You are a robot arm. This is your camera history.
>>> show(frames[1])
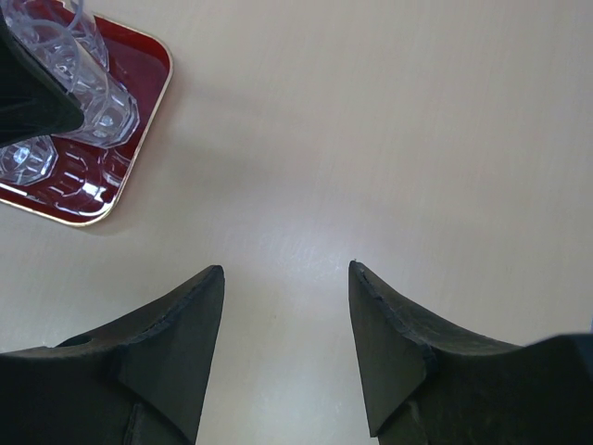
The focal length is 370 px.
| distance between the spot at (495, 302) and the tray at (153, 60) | 368 mm |
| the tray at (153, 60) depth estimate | 310 mm |
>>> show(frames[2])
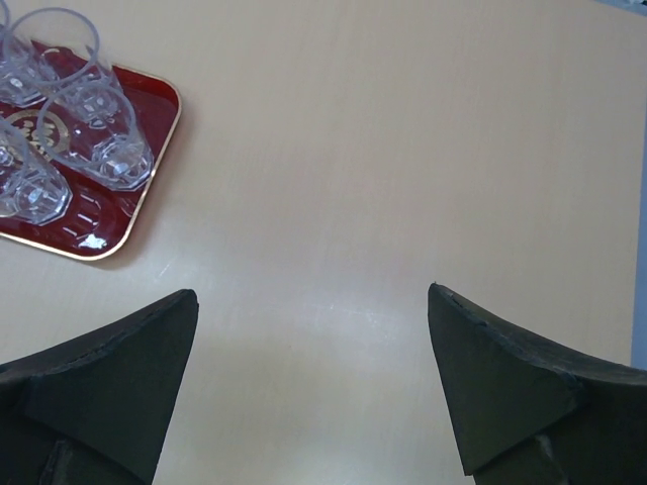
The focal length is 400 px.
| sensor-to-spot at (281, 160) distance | 354 mm |
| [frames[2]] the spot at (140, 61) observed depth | 364 mm |
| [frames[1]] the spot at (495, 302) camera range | 328 mm |
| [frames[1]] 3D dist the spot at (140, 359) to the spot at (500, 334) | 339 mm |
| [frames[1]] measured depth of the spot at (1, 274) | 278 mm |
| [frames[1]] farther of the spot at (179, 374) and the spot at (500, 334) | the spot at (500, 334) |
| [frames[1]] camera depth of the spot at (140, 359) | 71 mm |
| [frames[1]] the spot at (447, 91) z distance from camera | 349 mm |
